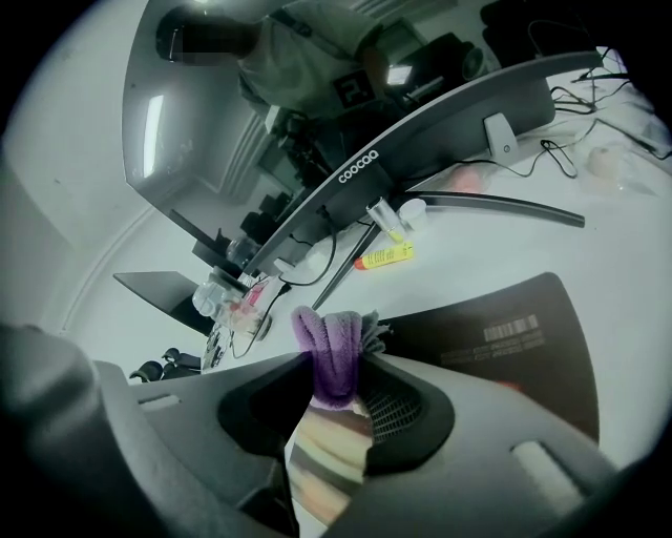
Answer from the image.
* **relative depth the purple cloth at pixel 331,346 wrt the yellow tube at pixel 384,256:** -9 cm.
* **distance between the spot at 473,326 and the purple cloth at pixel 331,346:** 10 cm.
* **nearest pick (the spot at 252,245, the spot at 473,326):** The spot at 473,326.
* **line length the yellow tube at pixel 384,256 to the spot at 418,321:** 9 cm.
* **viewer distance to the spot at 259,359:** 30 cm.
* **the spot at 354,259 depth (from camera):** 23 cm.
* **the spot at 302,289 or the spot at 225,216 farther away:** The spot at 302,289.
